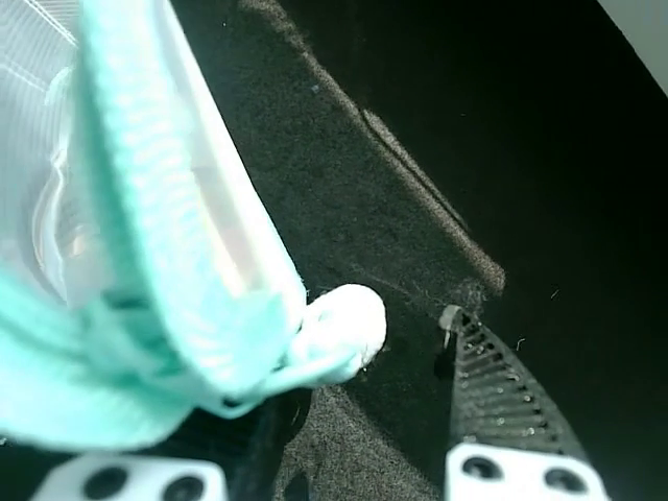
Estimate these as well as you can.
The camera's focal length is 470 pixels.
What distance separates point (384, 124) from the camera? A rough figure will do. It's roughly 27 centimetres from the lens.
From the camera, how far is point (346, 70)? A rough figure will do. Somewhere near 26 centimetres.
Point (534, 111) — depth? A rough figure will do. About 29 centimetres.
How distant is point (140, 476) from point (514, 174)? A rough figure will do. Roughly 26 centimetres in a straight line.
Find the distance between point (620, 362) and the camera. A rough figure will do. That's 29 centimetres.
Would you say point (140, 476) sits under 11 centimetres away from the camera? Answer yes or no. Yes
